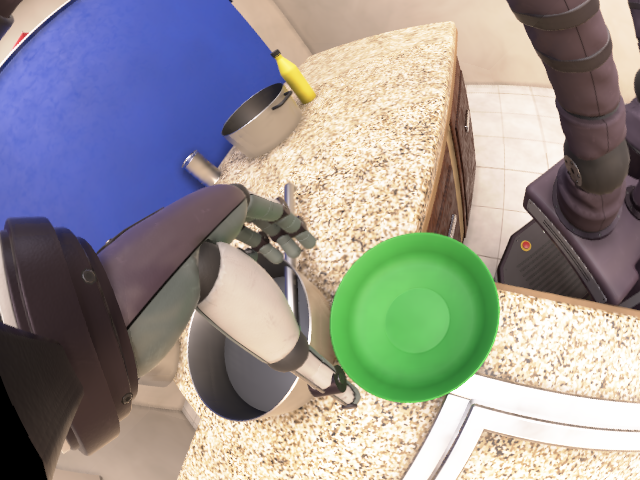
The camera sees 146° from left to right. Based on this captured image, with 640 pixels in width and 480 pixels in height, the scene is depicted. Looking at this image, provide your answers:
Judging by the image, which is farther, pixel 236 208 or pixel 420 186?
pixel 420 186

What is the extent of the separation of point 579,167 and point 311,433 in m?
0.521

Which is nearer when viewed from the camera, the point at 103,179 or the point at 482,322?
the point at 482,322

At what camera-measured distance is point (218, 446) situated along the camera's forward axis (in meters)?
0.331

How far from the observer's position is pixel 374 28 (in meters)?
1.580

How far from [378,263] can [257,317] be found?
0.265 meters

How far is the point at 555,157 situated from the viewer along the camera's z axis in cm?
101.2

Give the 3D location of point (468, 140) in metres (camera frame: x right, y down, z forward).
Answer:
(0.616, -0.413, 0.860)

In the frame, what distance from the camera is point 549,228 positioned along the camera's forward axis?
362 mm

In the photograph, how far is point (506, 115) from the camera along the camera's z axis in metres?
1.333

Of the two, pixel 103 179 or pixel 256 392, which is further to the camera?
pixel 103 179

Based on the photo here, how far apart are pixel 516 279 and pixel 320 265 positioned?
807 millimetres

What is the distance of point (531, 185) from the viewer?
385mm

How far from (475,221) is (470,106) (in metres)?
1.090

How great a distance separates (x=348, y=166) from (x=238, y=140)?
38.2 centimetres

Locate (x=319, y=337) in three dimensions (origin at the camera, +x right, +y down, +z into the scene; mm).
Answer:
(-1, 119, 290)

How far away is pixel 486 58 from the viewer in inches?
52.89

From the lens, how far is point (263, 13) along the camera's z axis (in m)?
1.543

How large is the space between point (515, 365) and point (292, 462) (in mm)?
329

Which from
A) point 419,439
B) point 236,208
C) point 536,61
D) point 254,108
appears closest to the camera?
point 236,208

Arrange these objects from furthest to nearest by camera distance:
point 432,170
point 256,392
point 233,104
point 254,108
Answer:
point 233,104 → point 254,108 → point 432,170 → point 256,392

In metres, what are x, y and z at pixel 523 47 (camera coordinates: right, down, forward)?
(1.562, -1.477, 1.053)

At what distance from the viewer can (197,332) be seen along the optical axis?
399 millimetres
